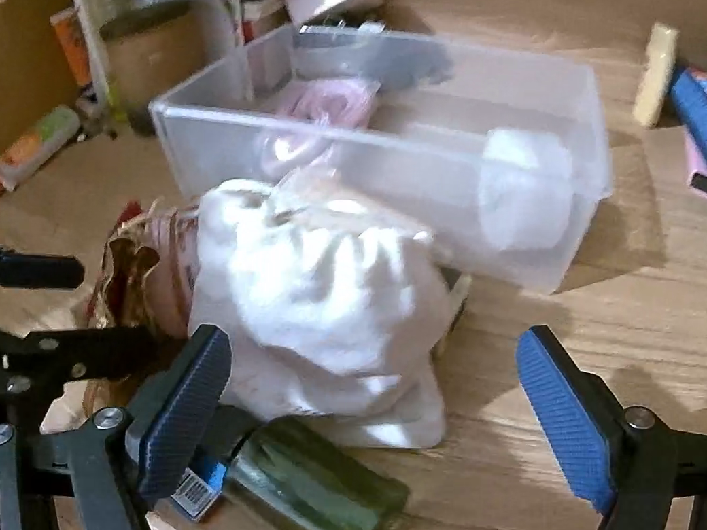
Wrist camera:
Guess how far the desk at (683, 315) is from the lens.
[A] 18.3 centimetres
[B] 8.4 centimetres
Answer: [A]
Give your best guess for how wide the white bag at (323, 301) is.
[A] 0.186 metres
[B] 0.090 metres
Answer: [B]
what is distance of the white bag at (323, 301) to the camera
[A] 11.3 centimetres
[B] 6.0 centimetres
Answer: [A]
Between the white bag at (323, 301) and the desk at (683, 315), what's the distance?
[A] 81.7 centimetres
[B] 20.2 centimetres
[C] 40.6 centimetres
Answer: [B]
